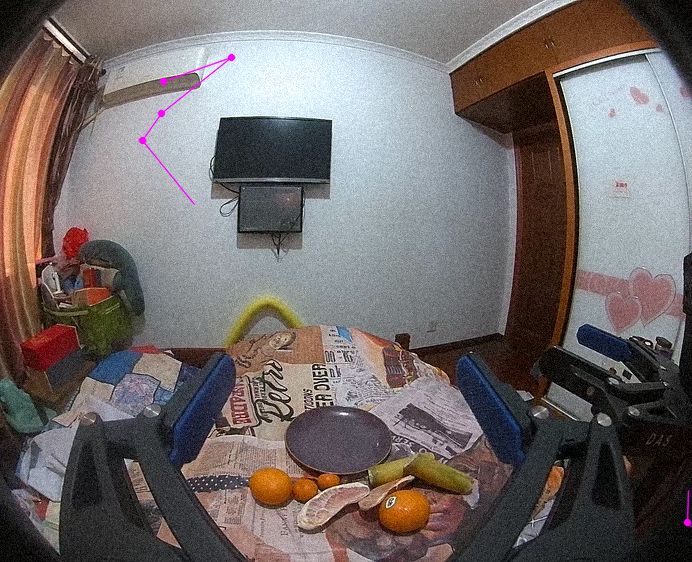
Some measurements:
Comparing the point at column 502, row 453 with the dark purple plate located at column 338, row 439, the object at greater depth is the dark purple plate located at column 338, row 439.
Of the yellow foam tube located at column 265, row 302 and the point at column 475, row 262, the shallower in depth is the yellow foam tube located at column 265, row 302.
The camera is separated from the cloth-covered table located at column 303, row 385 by 0.65 m.
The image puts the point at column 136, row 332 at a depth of 1.42 m.
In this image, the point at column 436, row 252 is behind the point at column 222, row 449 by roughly 1.59 m.
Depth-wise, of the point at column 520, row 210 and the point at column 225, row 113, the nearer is the point at column 225, row 113.
